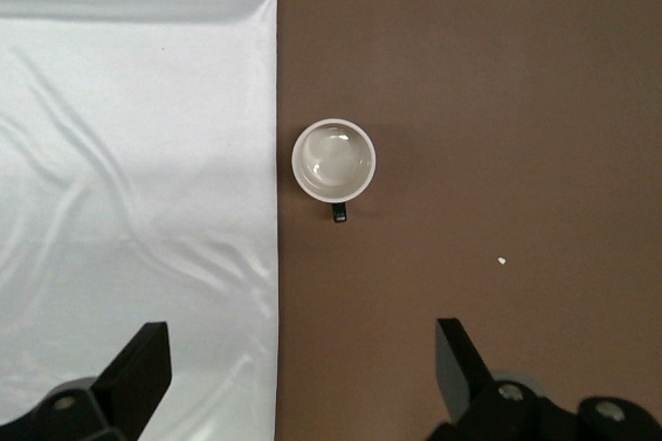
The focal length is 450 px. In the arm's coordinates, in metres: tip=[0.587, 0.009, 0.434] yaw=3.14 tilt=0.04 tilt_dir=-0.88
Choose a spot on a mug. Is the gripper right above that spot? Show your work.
Mug: at (333, 162)
Spot straight below the gripper: (331, 179)
Gap right in the picture: about 0.004 m
Gap up in the picture: about 0.024 m
Picture right, in the arm's axes = (cos(yaw), sin(yaw)) = (cos(3.14), sin(3.14)) = (-1.000, 0.002)
Picture up, in the arm's axes = (-sin(yaw), cos(yaw)) = (-0.002, -1.000)
Move = gap right * picture right + gap up * picture up = 0.004 * (-1.000, 0.002) + 0.024 * (-0.002, -1.000) = (-0.004, -0.024) m
New position = tip + move = (0.587, 0.009) + (-0.004, -0.024) = (0.583, -0.015) m
Length of the move = sqrt((-0.004)^2 + (-0.024)^2) = 0.024 m
Lined up (within 0.02 m)? 0.024 >= 0.02, so no
